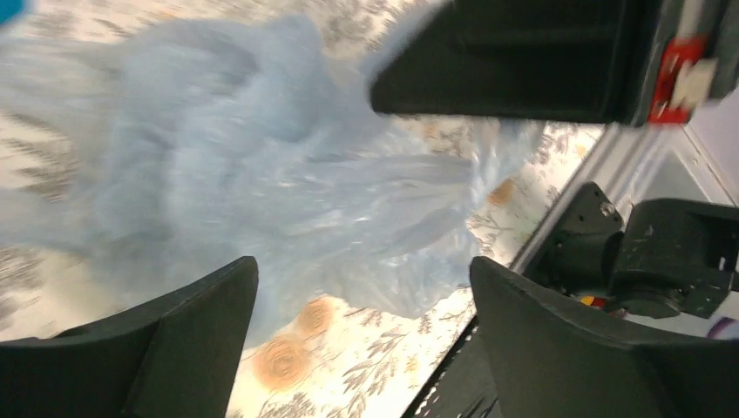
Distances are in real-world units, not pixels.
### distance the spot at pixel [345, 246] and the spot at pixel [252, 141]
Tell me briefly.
It's about 11.1 centimetres.

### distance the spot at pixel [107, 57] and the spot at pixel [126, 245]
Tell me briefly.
It's about 13.5 centimetres.

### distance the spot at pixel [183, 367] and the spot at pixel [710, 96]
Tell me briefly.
It's about 14.1 centimetres.

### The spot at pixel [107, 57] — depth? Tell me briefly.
The depth is 26.5 centimetres.

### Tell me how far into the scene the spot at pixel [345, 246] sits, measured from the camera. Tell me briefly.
Close to 30.4 centimetres.

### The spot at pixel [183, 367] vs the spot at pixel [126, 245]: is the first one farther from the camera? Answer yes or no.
No

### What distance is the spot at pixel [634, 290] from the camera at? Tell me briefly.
Around 28.7 centimetres.

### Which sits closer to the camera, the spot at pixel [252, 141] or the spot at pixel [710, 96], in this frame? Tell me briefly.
The closer one is the spot at pixel [710, 96].

